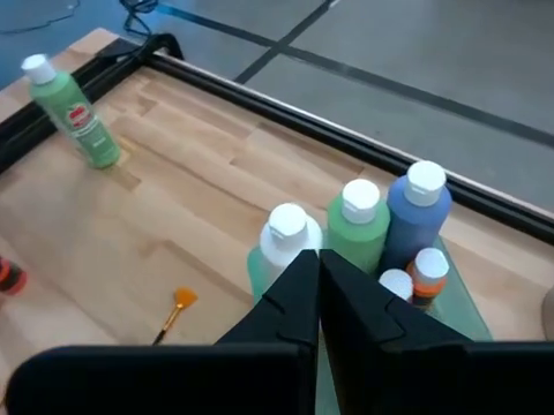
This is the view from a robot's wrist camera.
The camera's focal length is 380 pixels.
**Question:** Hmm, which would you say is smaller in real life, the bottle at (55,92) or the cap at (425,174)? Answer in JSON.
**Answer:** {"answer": "cap"}

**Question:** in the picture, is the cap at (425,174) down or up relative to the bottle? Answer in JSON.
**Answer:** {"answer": "down"}

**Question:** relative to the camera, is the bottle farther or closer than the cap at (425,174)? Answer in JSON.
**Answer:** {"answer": "farther"}

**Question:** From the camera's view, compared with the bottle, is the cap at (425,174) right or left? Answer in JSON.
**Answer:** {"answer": "right"}

